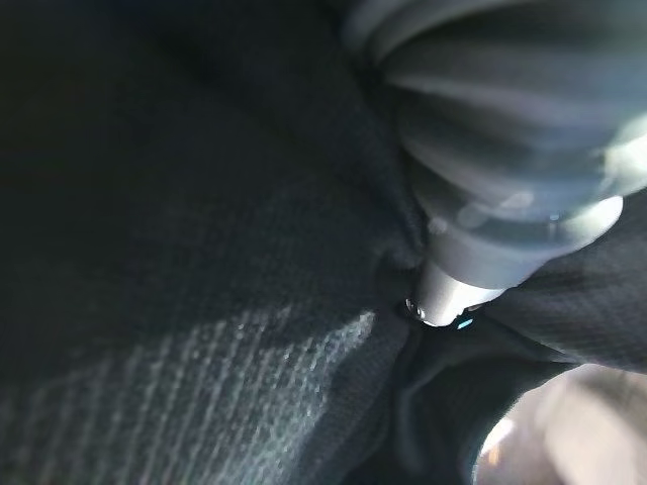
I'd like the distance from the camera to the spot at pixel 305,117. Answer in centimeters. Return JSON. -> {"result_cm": 6.1}
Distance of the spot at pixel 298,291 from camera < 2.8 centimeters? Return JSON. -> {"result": false}
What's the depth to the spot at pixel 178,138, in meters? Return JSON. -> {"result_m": 0.051}
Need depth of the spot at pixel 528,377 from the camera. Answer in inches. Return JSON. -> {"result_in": 3.6}
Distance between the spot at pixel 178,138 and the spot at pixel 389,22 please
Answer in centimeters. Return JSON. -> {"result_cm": 3.9}
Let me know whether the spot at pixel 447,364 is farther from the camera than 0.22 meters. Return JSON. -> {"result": false}
